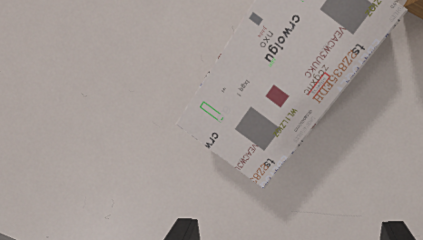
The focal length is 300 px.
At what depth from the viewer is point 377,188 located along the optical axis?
131mm

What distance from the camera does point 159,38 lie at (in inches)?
6.02

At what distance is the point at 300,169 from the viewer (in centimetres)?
14.3

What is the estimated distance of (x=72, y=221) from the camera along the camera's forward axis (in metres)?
0.199

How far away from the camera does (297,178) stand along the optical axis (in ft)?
0.474

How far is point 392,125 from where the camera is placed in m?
0.122

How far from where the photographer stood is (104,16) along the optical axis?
16.0 cm

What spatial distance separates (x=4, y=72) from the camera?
0.619 feet
